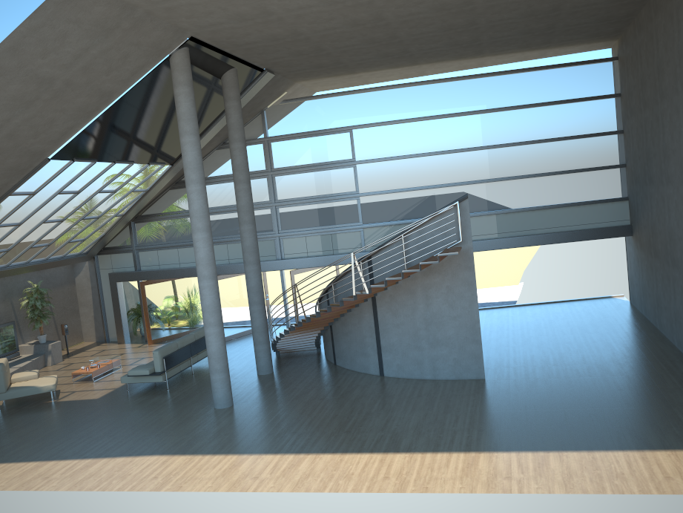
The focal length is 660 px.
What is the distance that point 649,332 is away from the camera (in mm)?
15046

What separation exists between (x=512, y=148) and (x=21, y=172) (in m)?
12.0

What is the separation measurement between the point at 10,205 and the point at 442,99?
11.0 meters

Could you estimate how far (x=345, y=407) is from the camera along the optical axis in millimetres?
12076

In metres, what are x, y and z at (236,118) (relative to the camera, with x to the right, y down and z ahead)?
(-2.33, -3.07, 14.63)

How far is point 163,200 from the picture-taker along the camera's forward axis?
786 inches

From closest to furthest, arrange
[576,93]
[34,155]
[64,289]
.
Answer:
1. [34,155]
2. [576,93]
3. [64,289]

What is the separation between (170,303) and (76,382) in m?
4.83

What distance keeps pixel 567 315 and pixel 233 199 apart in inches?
391

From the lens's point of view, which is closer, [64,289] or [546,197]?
[546,197]

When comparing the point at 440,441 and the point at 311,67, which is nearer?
the point at 440,441

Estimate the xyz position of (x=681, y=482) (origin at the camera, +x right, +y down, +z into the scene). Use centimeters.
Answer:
(406, 270, 788)

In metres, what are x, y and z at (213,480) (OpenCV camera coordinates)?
(-1.83, 3.21, 9.45)

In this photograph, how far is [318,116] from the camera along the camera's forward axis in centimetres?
1828

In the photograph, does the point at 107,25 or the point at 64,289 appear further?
the point at 64,289

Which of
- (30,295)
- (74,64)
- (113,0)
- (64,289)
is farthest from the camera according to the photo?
(64,289)

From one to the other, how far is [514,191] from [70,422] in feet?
40.3

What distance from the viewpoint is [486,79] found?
17691 millimetres

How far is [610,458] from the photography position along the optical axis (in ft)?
28.7

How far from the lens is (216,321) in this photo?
12.7m

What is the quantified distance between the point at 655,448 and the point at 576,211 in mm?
9898

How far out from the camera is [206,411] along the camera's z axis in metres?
12.8

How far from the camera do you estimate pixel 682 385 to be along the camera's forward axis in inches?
443
